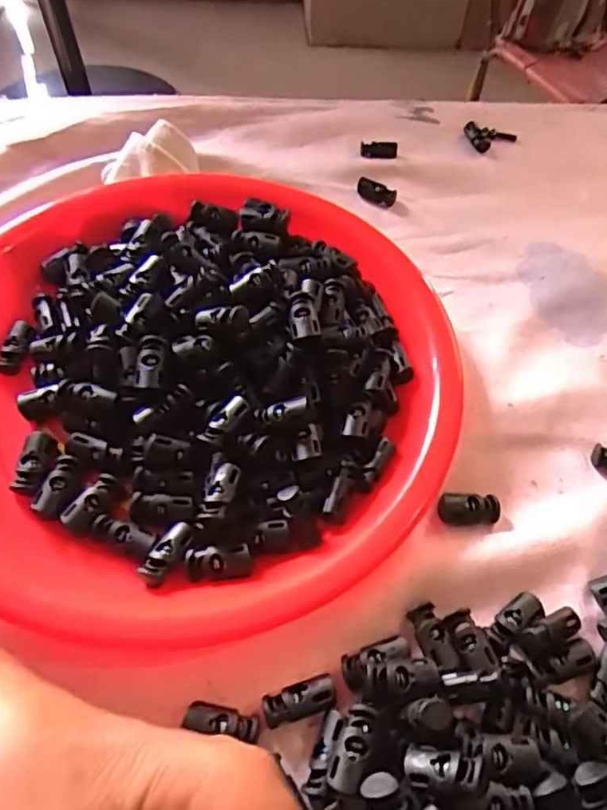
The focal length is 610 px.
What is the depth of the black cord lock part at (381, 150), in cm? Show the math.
Edge pixels: (359, 149), (397, 150)
True span ≈ 2.8 cm
Span in pixels = sqrt((397 - 359)^2 + (150 - 149)^2) = 38 px
Distance = focal length * true span / span in pixels = 610 * 2.8 / 38 = 44.9 cm
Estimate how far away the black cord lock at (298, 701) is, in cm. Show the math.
Edge pixels: (262, 714), (335, 688)
True span ≈ 3.0 cm
Span in pixels = sqrt((335 - 262)^2 + (714 - 688)^2) = 77 px
Distance = focal length * true span / span in pixels = 610 * 3.0 / 77 = 23.8 cm
